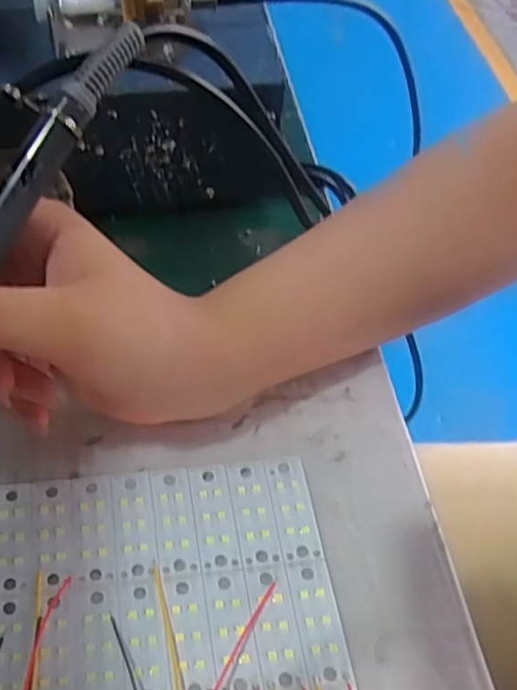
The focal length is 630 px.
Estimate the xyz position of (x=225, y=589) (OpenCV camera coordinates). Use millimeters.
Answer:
(-12, 93, 227)

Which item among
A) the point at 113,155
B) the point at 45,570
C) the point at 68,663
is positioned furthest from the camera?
the point at 113,155

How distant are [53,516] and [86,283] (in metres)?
0.093

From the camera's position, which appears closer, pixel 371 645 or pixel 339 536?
pixel 371 645

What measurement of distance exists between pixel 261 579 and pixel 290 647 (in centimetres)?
2.7

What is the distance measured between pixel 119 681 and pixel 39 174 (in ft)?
0.560

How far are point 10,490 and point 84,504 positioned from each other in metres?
0.031

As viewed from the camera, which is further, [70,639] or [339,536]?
[339,536]

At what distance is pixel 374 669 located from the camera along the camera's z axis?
0.214m

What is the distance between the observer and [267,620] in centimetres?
22.1

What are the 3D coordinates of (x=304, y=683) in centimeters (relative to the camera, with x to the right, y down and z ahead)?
(1.7, 11.9, 20.8)

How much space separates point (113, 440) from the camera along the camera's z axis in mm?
264

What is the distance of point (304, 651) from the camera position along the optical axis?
0.706 ft

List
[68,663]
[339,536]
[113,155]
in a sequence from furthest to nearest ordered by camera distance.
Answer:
[113,155]
[339,536]
[68,663]

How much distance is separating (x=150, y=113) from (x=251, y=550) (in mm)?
210

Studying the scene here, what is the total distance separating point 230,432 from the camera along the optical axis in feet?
0.899

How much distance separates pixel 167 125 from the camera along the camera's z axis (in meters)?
0.326

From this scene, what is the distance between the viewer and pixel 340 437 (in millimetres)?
278

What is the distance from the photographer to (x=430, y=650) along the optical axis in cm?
22.1

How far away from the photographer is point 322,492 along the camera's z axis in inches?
10.22

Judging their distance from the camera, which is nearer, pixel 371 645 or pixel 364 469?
pixel 371 645

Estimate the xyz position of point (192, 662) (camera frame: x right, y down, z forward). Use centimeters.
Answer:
(-2.3, 11.3, 20.8)

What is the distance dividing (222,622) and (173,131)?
0.234 meters
